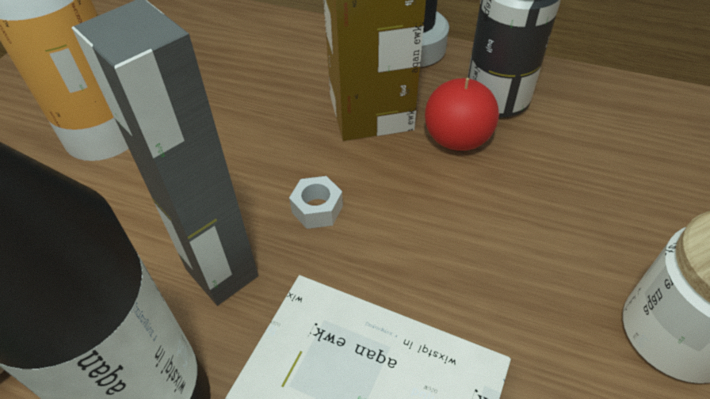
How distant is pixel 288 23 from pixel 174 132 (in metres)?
0.41

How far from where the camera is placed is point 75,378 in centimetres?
25.0

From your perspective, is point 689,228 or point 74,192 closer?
point 74,192

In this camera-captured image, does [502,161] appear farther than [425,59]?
No

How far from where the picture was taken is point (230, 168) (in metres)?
0.51

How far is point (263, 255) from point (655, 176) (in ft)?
1.16

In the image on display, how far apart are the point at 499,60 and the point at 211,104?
28.9cm

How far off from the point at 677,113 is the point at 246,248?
442mm

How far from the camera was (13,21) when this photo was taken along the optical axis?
0.41m

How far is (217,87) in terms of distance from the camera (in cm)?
58.9

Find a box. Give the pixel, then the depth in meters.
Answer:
[172,139], 0.298 meters

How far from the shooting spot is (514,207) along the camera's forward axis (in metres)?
0.48

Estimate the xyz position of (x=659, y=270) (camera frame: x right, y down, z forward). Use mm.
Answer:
(194, 45, 353)

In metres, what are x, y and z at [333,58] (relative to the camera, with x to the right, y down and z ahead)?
(-0.020, -0.127, 0.497)

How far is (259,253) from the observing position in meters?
0.45

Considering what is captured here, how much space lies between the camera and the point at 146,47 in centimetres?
26.0

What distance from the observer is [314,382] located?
365 millimetres

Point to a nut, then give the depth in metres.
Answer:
(314, 192), 0.482 metres

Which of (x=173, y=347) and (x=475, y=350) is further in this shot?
(x=475, y=350)
